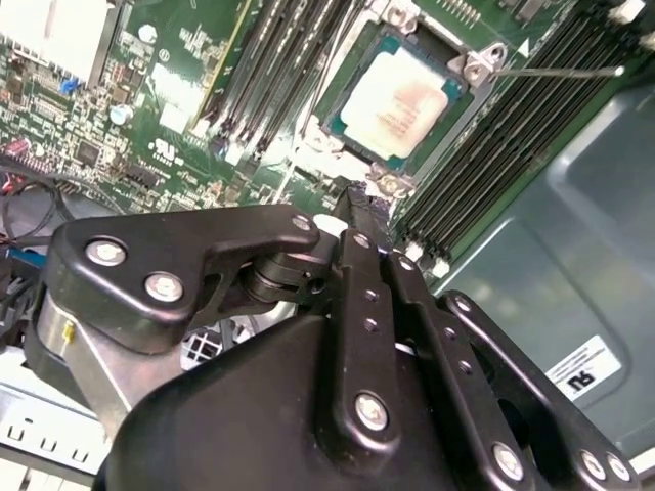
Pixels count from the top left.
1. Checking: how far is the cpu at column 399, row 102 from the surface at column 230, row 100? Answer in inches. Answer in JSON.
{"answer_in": 3.4}
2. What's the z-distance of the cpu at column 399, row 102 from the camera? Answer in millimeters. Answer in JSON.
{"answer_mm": 200}
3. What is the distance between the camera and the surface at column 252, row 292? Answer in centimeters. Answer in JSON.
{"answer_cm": 11.0}
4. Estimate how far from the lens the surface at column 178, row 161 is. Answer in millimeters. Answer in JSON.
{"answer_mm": 230}
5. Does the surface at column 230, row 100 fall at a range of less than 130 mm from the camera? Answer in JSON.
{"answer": false}
